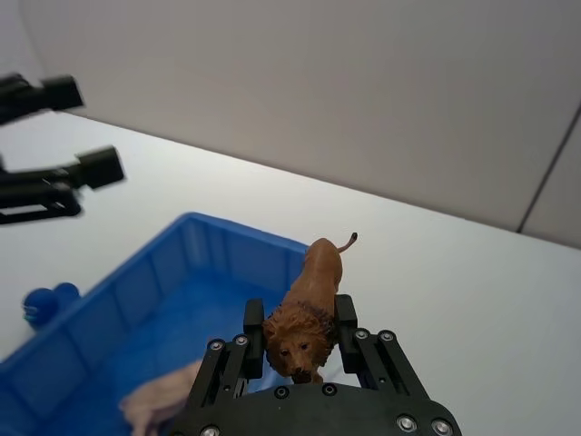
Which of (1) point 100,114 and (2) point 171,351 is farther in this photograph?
(1) point 100,114

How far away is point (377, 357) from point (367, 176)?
445 millimetres

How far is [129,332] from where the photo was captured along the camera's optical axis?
0.34 meters

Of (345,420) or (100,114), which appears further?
(100,114)

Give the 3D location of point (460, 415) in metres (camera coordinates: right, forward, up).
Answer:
(0.140, 0.290, -0.161)

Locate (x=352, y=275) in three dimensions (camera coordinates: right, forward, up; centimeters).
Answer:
(7.4, 41.6, -6.7)

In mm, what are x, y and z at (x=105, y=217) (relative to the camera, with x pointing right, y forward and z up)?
(-257, 498, 1)

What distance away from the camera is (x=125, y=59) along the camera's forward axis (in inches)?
25.67

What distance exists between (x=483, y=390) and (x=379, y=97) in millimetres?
364

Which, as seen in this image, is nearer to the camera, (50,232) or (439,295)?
(439,295)

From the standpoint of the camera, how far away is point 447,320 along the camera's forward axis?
1.203 ft

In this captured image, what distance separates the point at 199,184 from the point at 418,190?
33.9cm

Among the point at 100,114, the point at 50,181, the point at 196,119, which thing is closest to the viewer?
the point at 50,181

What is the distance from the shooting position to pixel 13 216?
0.16 m

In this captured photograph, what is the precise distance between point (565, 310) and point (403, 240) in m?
0.18

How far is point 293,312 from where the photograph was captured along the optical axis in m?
0.16

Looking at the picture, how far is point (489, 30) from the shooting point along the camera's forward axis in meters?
0.39

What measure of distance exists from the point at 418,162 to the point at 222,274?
314 millimetres

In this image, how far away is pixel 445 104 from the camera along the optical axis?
1.482ft

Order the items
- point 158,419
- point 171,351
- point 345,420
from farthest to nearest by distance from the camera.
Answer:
point 171,351 → point 158,419 → point 345,420

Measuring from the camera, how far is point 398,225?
495 millimetres

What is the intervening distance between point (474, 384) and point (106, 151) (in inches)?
13.34

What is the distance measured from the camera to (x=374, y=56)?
1.514 feet
